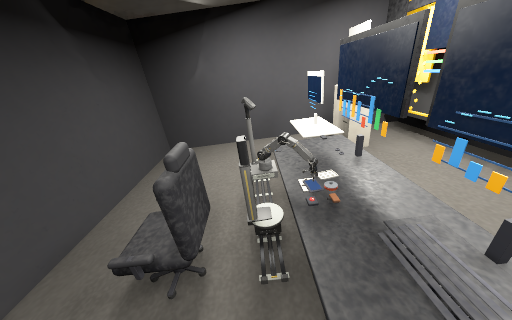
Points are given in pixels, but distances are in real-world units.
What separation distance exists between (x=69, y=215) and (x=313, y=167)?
3.299 meters

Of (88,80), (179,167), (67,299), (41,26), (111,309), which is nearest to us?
(179,167)

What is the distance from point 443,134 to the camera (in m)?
4.315

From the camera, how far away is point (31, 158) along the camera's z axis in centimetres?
223.0

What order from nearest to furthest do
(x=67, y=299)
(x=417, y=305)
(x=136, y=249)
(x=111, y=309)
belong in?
(x=417, y=305), (x=136, y=249), (x=111, y=309), (x=67, y=299)

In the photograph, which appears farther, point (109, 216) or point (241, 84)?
point (241, 84)

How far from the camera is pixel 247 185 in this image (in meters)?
2.046

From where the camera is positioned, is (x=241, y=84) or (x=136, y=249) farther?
(x=241, y=84)

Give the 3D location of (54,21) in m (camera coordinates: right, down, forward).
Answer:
(-2.931, -2.015, 2.712)

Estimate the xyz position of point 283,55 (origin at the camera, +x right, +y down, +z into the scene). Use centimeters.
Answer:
(71.1, -270.2, 482.0)

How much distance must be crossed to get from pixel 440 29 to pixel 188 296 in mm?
5538

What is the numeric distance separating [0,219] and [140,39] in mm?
4444

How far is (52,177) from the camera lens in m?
2.427

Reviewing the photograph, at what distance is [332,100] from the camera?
210.45 inches

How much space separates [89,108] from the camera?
3.108 m

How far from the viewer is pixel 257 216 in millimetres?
2280

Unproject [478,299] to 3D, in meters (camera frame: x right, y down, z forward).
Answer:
(1.037, 0.650, 0.869)

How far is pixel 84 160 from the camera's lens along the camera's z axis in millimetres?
2901

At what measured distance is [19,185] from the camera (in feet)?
6.850

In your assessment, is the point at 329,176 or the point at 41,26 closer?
the point at 329,176

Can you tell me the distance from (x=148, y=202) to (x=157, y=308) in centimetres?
200.6

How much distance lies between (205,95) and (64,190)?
3628 mm

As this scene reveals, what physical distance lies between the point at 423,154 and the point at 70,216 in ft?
19.866
